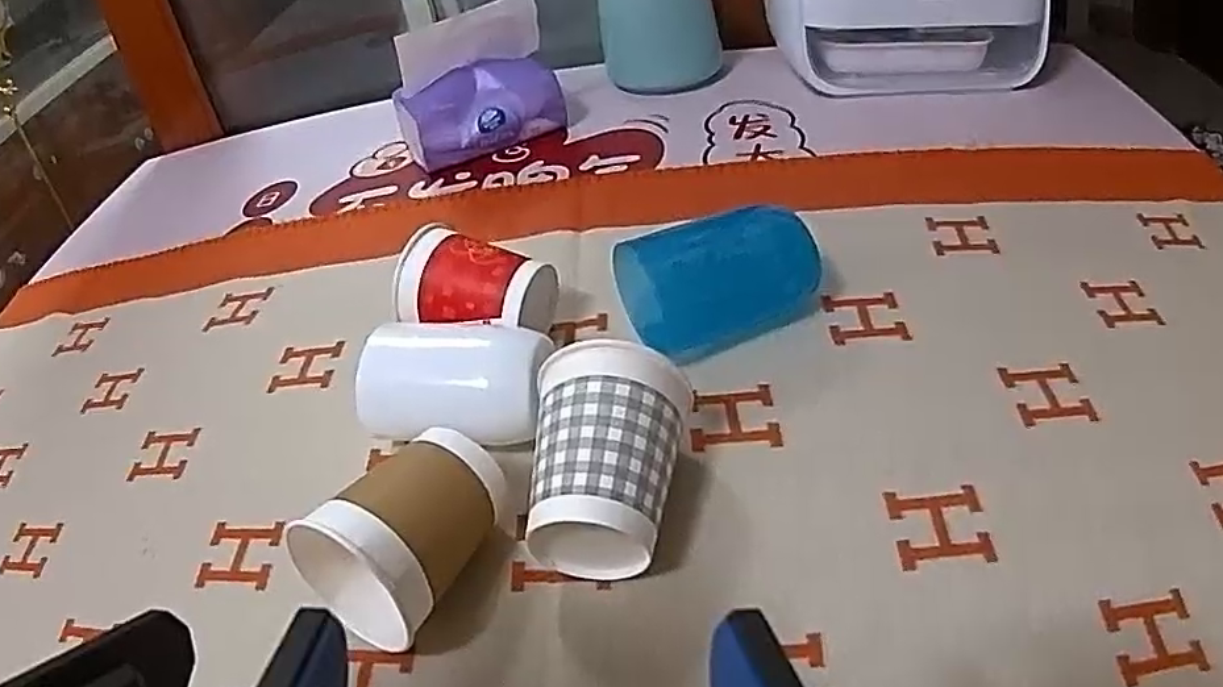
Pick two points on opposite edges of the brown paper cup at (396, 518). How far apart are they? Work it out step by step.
Actual size: about 5.8 cm
Edge pixels: (361, 478), (452, 580)
Apparent size = sqrt((452 - 361)^2 + (580 - 478)^2) = 137 px
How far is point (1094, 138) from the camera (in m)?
0.527
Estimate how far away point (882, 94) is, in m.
0.633
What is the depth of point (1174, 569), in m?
0.274
